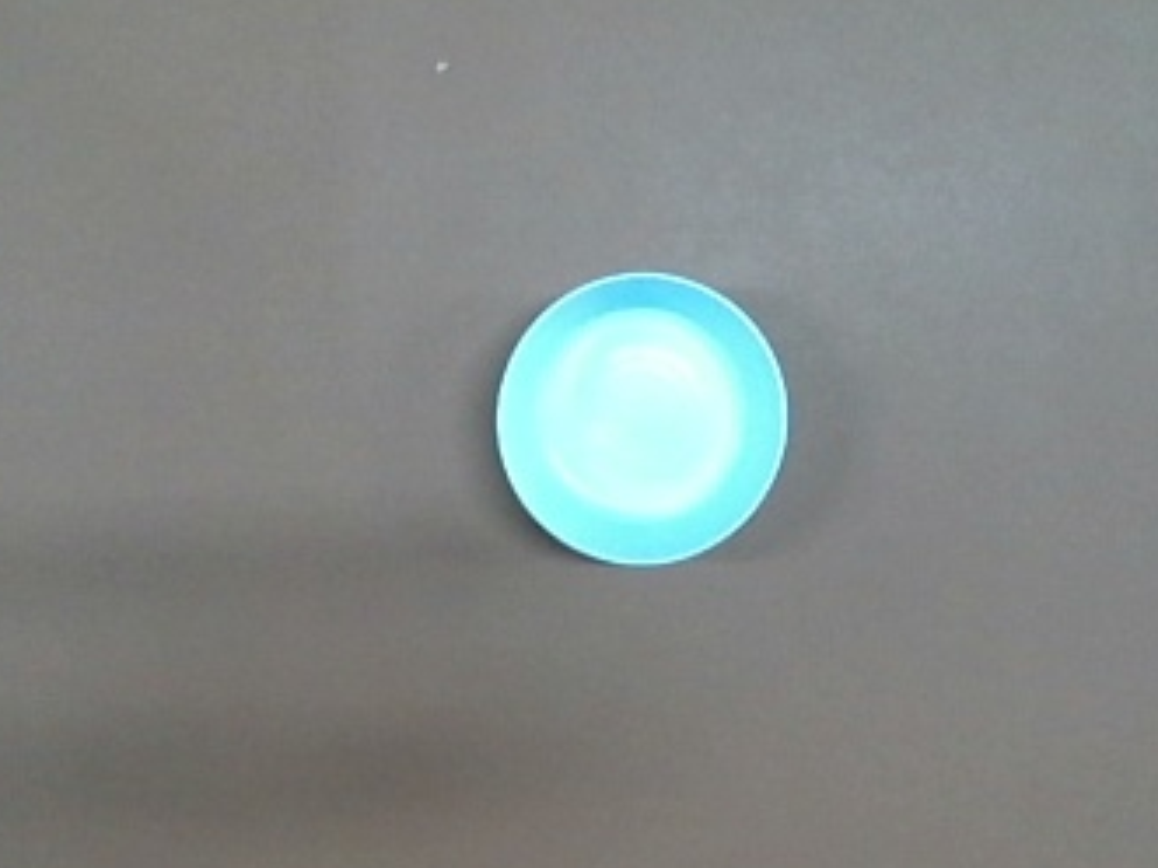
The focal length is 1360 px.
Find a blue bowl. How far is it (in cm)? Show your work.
Position in the image: (645, 397)
Edges: (641, 274), (641, 565)
Span in pixels = 565 - 274 = 291 px
Physical span ≈ 12.1 cm
Distance = focal length · physical span / span in pixels = 1360 · 12.1 / 291 = 56.5 cm
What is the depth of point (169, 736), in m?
0.633
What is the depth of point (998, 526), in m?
0.602
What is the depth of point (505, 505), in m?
0.608
